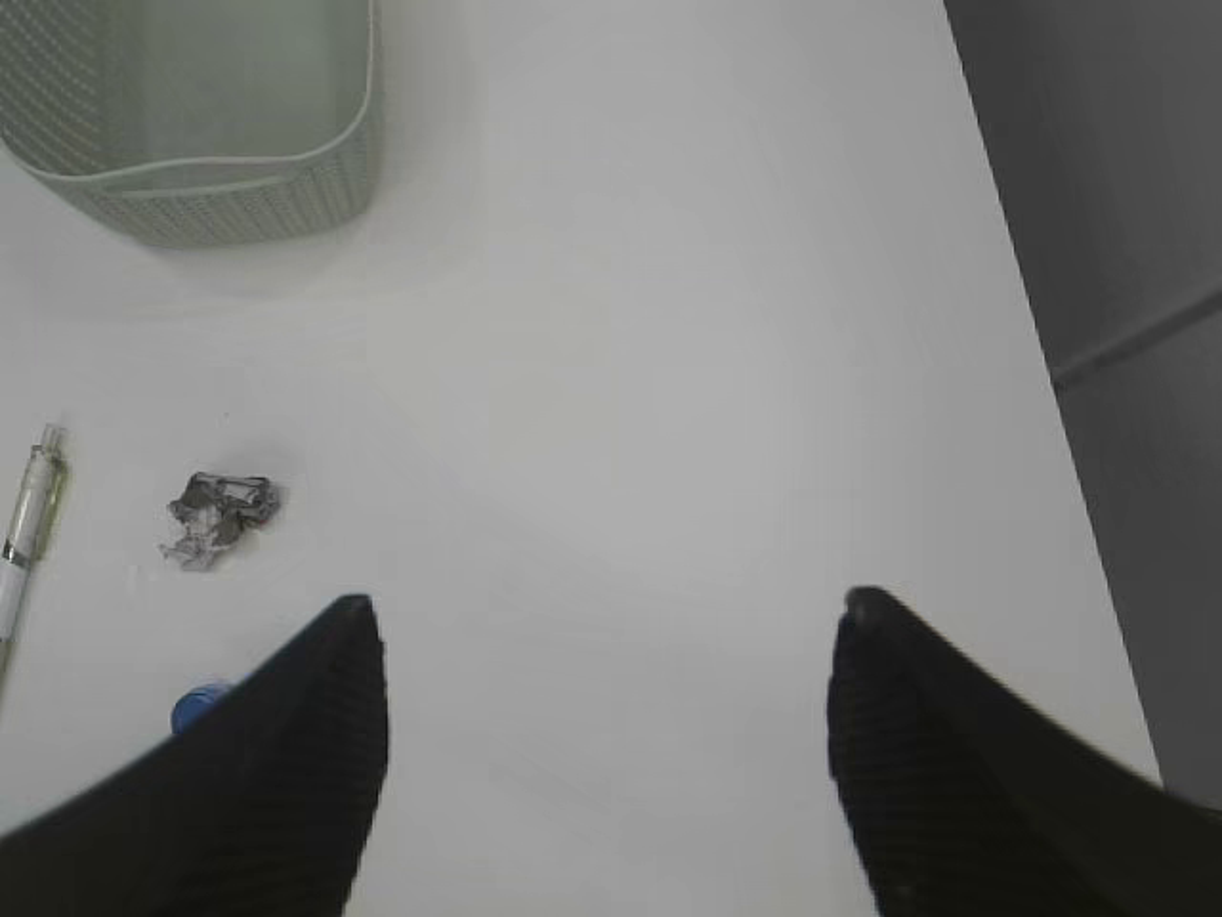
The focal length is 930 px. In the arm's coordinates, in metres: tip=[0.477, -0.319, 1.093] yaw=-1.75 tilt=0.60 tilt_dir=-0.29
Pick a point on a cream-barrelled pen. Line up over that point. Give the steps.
Cream-barrelled pen: at (44, 472)
Going straight down, the gripper lands at: (542, 591)
Offset right in the picture ≈ -0.218 m
Offset up in the picture ≈ 0.055 m
Picture right, in the arm's axes = (cos(yaw), sin(yaw)) = (cos(-1.75), sin(-1.75)) = (-0.178, -0.984)
Picture up, in the arm's axes = (-sin(yaw), cos(yaw)) = (0.984, -0.178)
Move = offset right × picture right + offset up × picture up = -0.218 × (-0.178, -0.984) + 0.055 × (0.984, -0.178) = (0.093, 0.205) m
Target = tip + move = (0.477, -0.319) + (0.093, 0.205) = (0.570, -0.114) m
Distance to move = √(0.093² + 0.205²) = 0.225 m
Lined up already (within 0.02 m)? 0.225 ≥ 0.02, so no
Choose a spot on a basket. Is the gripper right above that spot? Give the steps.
Basket: at (197, 123)
Going straight down, the gripper lands at: (542, 591)
Offset right in the picture ≈ -0.171 m
Offset up in the picture ≈ 0.234 m
Picture right, in the arm's axes = (cos(yaw), sin(yaw)) = (cos(-1.75), sin(-1.75)) = (-0.178, -0.984)
Picture up, in the arm's axes = (-sin(yaw), cos(yaw)) = (0.984, -0.178)
Move = offset right × picture right + offset up × picture up = -0.171 × (-0.178, -0.984) + 0.234 × (0.984, -0.178) = (0.261, 0.127) m
Target = tip + move = (0.477, -0.319) + (0.261, 0.127) = (0.738, -0.192) m
Distance to move = √(0.261² + 0.127²) = 0.290 m
Lined up (within 0.02 m)? 0.290 ≥ 0.02, so no
